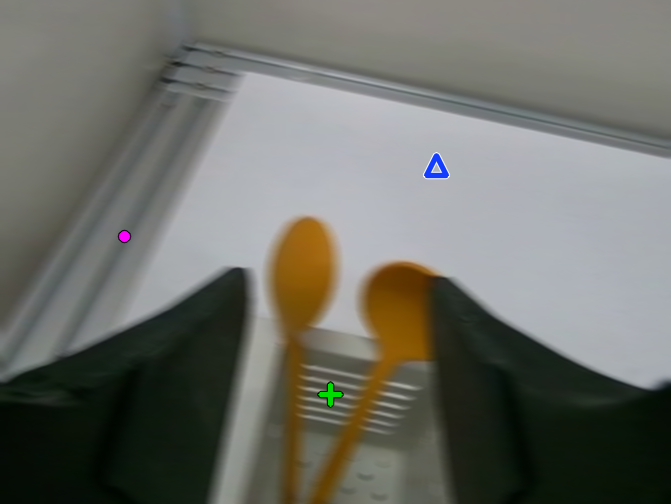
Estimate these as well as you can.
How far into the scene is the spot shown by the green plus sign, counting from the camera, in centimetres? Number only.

25.4

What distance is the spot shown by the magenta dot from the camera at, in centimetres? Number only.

41.5

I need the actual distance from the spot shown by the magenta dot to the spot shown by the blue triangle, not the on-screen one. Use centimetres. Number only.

27.0

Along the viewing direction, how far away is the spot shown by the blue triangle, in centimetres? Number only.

48.7

